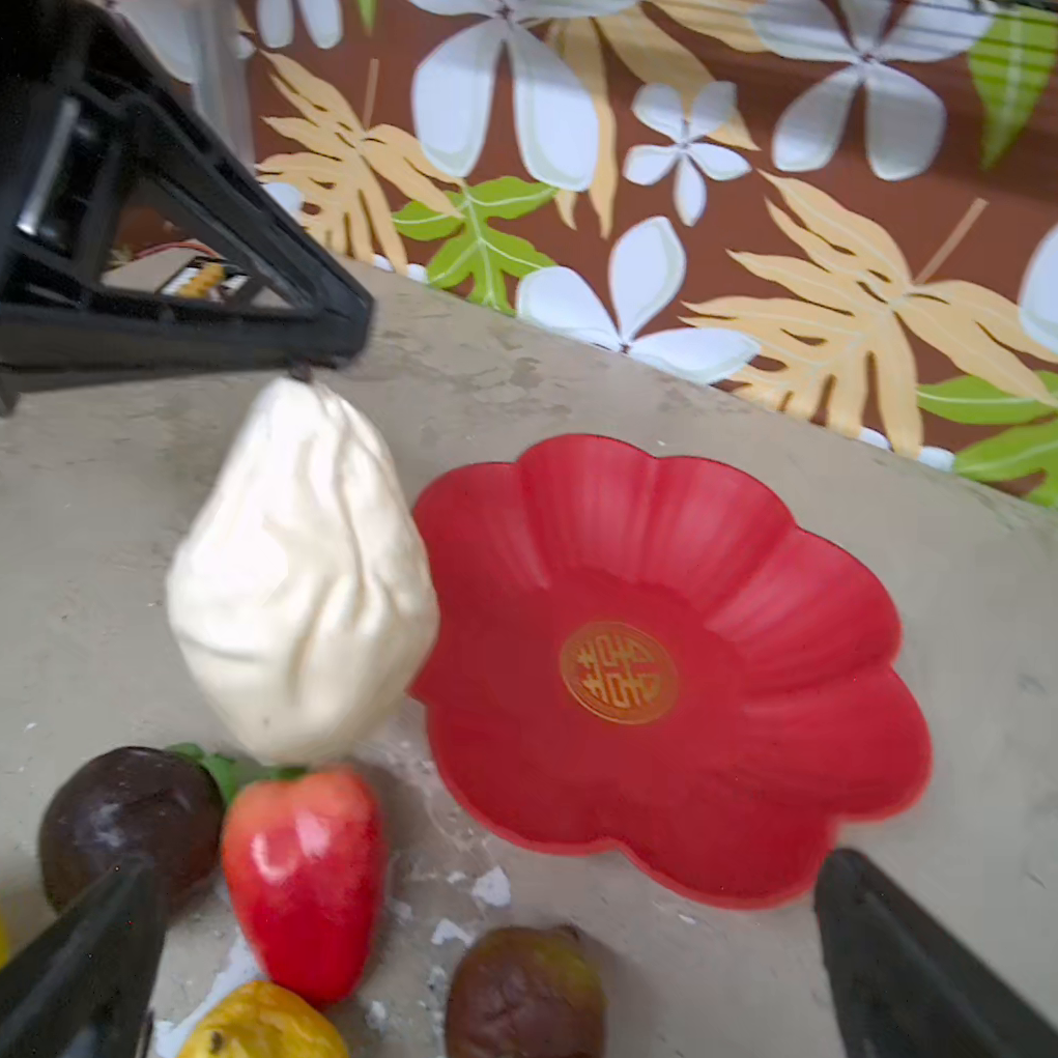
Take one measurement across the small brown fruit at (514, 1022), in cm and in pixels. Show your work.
True span ≈ 5.1 cm
Edges: (444, 1022), (606, 1022)
Span in pixels = 606 − 444 = 162 px
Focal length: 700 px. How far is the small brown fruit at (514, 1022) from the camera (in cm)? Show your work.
Depth = focal length × true span / span in pixels = 700 × 5.1 / 162 = 22.0 cm
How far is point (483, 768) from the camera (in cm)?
28.8
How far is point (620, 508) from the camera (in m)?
0.419
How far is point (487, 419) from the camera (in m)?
0.525
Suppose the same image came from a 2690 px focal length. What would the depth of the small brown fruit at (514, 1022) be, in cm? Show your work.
Depth = focal length × true span / span in pixels = 2690 × 5.1 / 162 = 84.7 cm
